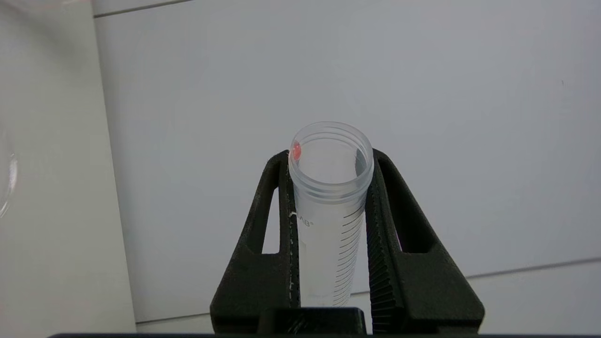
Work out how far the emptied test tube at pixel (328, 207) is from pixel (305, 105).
It's about 0.248 m.
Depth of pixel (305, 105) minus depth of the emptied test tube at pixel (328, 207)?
Pixel (305, 105) is 0.227 m farther back.
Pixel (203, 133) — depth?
Pixel (203, 133) sits about 0.383 m away.
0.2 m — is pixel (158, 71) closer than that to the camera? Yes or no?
no
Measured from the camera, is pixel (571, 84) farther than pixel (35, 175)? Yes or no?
yes
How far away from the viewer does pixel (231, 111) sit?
The camera is 0.381 m from pixel (231, 111).
